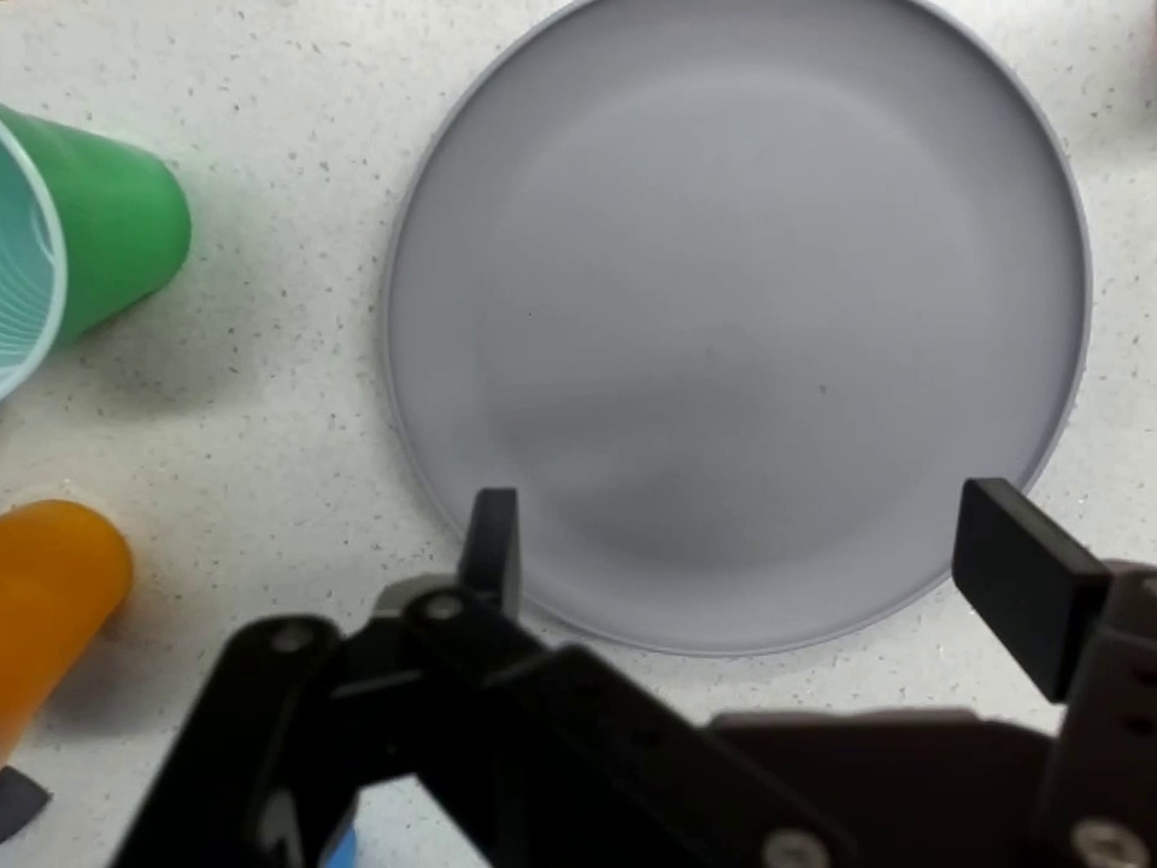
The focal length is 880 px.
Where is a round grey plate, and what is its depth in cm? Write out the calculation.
Position in the image: (736, 281)
Edge pixels: (387, 327), (1085, 327)
Span in pixels = 1085 - 387 = 698 px
Physical span ≈ 26.5 cm
Distance from the camera = focal length × physical span / span in pixels = 880 × 26.5 / 698 = 33.4 cm
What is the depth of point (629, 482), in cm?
36.2
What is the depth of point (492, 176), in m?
0.325
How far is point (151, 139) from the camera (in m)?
0.328
